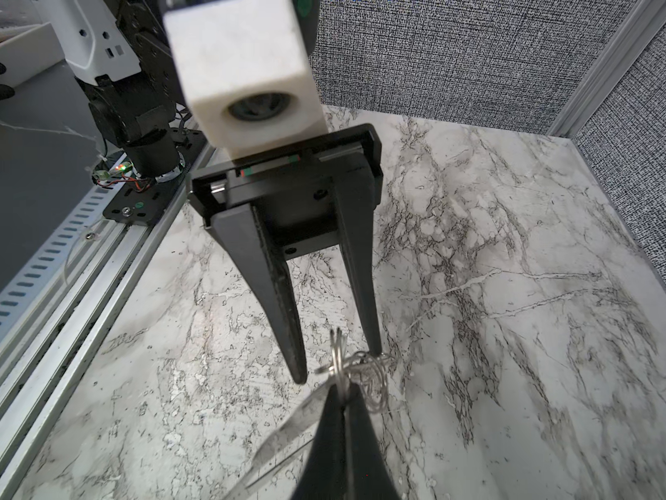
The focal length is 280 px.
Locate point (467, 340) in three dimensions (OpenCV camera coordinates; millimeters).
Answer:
(160, 100, 326)

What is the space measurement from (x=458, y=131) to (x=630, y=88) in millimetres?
309

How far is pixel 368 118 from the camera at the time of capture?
1.892ft

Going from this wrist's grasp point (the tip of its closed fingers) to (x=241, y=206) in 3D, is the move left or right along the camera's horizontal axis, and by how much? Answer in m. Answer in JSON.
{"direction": "left", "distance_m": 0.045}

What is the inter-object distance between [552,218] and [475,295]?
0.22m

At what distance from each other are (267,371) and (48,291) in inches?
10.61

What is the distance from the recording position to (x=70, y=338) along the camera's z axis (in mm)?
313

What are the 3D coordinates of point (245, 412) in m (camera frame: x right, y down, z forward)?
(-0.084, 0.146, 0.281)

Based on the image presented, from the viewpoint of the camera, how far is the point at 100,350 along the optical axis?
307 millimetres

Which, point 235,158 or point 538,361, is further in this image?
point 538,361

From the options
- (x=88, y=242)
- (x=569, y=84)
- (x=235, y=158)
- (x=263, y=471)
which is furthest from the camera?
(x=569, y=84)

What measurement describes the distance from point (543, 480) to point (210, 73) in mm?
382

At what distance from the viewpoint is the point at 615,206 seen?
0.49 meters

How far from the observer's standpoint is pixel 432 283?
1.202ft

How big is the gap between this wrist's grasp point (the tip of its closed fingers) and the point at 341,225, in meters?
0.07

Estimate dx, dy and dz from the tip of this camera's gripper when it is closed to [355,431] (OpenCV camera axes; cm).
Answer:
(0.2, -0.4, -2.4)

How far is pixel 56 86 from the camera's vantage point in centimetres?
56.2

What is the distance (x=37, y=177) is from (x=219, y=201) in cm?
48.4

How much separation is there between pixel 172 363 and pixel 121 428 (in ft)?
0.20

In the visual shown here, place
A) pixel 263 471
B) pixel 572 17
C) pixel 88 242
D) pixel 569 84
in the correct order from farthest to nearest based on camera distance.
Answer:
pixel 569 84 → pixel 572 17 → pixel 88 242 → pixel 263 471

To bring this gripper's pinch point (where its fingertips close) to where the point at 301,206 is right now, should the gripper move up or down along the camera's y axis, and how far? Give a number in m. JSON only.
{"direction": "up", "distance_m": 0.068}

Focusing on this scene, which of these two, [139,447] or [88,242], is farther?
[88,242]

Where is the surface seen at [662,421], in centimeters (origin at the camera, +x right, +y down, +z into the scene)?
(35.1, 17.1, 28.6)

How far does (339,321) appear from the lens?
333mm

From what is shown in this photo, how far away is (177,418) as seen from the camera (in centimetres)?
27.6

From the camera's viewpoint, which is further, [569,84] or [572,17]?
[569,84]

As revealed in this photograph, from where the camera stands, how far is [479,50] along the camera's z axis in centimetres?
53.6
